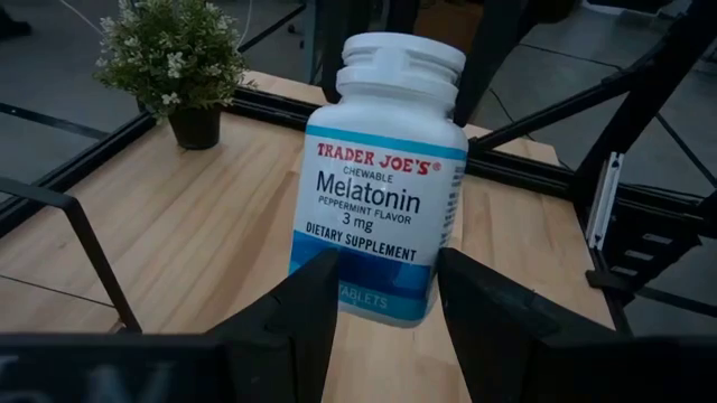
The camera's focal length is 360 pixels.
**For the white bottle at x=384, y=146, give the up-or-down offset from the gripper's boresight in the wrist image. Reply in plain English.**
Should be 0.036 metres up.

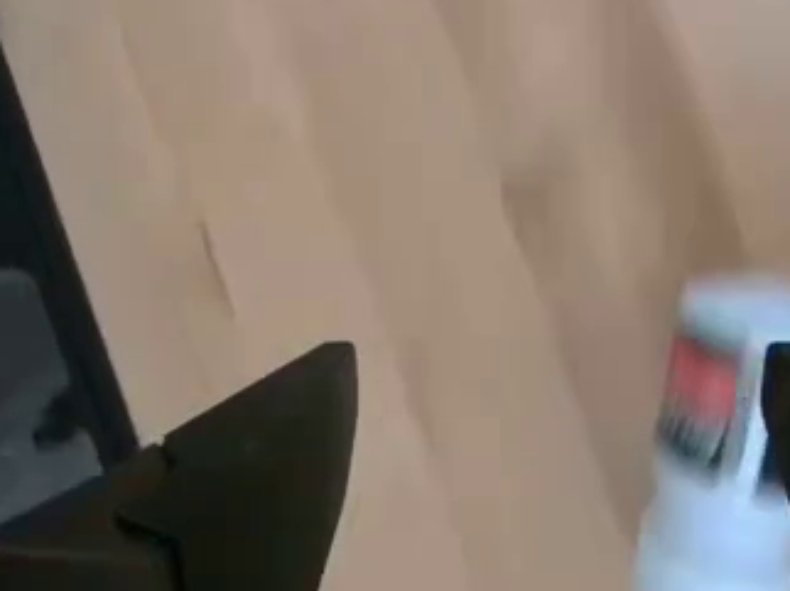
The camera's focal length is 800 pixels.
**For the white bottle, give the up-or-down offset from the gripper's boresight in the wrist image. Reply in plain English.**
Should be 0.051 metres down.

